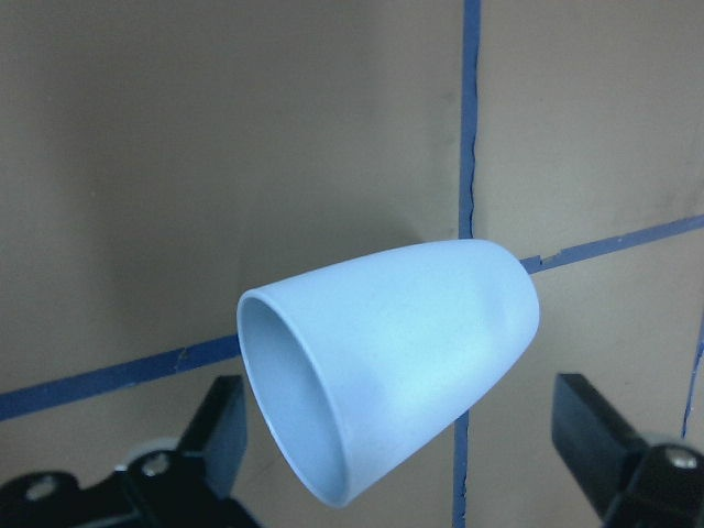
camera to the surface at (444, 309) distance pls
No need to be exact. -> approximately 7in
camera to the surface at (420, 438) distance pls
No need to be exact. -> approximately 7in
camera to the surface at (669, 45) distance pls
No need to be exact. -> approximately 12in
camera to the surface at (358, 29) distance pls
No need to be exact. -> approximately 8in
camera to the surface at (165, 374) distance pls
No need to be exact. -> approximately 8in
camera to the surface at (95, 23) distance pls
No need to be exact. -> approximately 6in
